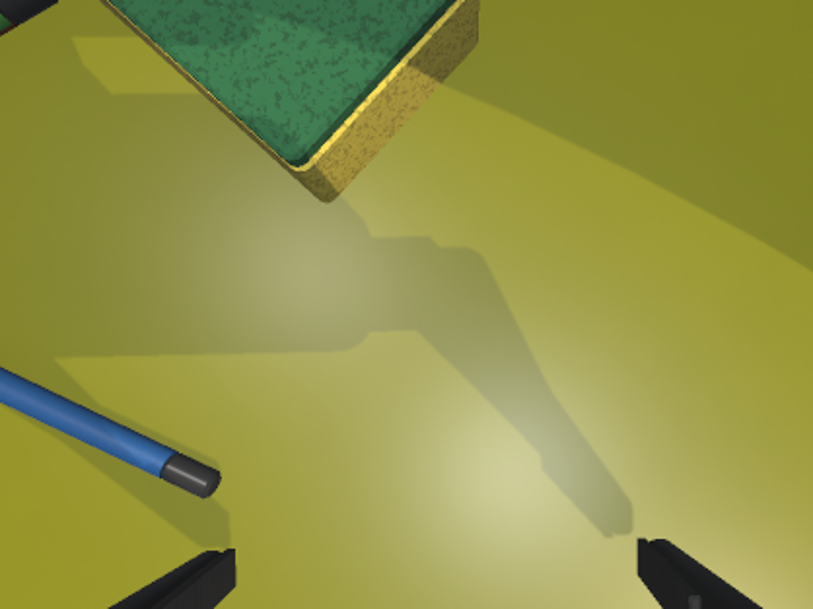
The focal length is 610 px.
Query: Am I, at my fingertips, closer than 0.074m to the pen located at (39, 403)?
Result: nope
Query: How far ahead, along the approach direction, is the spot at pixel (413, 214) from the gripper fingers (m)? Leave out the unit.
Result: 0.015
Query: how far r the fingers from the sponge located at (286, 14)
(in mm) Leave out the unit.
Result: 130
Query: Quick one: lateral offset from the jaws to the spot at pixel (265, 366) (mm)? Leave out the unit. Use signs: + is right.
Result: -47
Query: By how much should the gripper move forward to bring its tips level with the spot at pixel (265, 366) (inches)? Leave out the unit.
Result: 0.5
